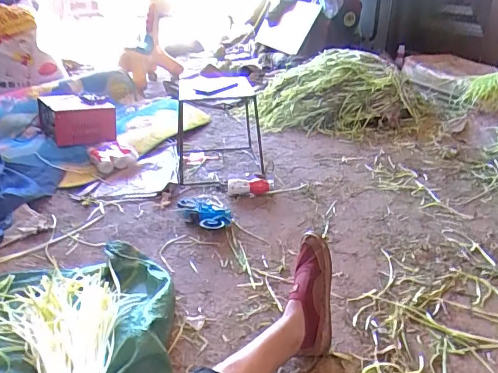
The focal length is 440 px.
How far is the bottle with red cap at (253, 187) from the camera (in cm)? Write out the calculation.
Edges: (227, 184), (273, 183)
Real span ≈ 14.6 cm
Span in pixels = √((273 − 227)² + (184 − 183)²) = 46 px
Distance = focal length × real span ÷ span in pixels = 440 × 14.6 ÷ 46 = 139.7 cm
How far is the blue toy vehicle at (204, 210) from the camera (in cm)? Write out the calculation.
Edges: (179, 210), (230, 210)
Real span ≈ 14.6 cm
Span in pixels = 230 − 179 = 51 px
Distance = focal length × real span ÷ span in pixels = 440 × 14.6 ÷ 51 = 126.0 cm
